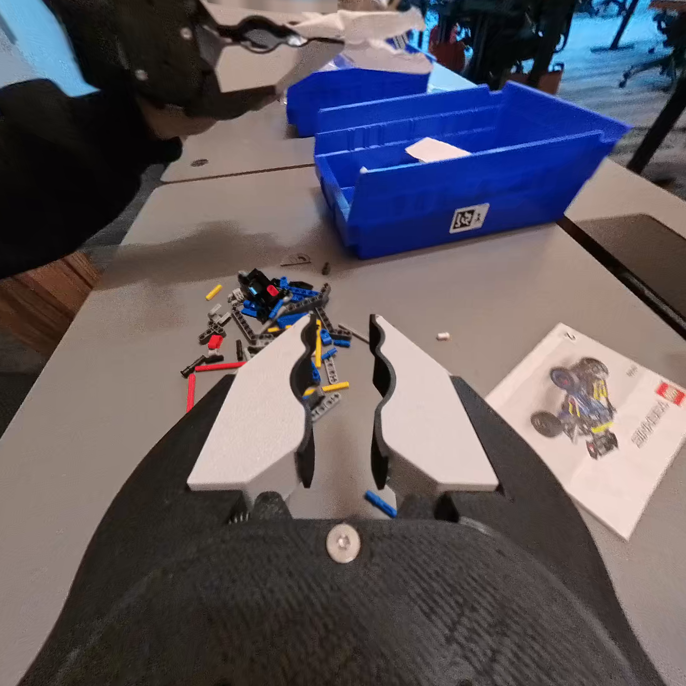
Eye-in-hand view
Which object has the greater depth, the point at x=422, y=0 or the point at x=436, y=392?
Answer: point at x=422, y=0
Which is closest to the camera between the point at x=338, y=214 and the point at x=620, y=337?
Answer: point at x=620, y=337
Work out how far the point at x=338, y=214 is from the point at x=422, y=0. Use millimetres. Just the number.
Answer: 4984
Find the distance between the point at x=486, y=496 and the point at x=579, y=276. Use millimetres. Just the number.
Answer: 344
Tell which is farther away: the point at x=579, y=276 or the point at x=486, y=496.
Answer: point at x=579, y=276
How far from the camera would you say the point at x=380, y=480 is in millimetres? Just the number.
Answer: 182
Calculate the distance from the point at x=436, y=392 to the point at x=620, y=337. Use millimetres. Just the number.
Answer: 275
